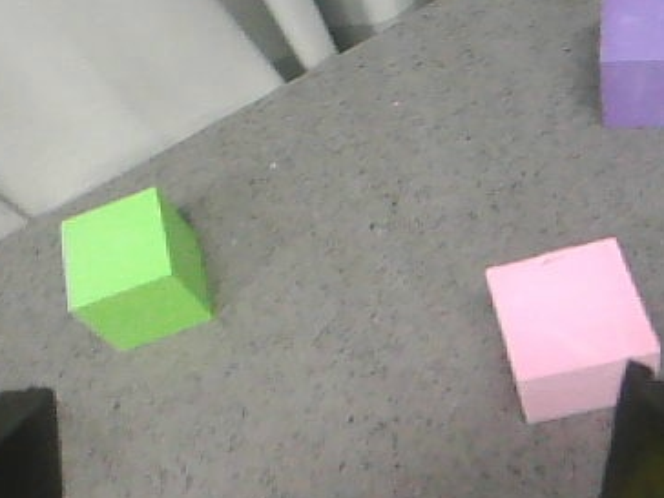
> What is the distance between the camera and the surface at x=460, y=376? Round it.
47 cm
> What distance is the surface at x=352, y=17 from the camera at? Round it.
61 cm
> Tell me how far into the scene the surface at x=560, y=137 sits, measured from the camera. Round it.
52 cm
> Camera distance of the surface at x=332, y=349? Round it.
49 cm
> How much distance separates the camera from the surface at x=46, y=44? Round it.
51 cm
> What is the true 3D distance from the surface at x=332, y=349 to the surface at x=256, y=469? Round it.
8 cm
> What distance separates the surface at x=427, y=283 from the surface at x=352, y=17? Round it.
21 cm
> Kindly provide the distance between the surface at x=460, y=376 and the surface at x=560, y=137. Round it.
16 cm
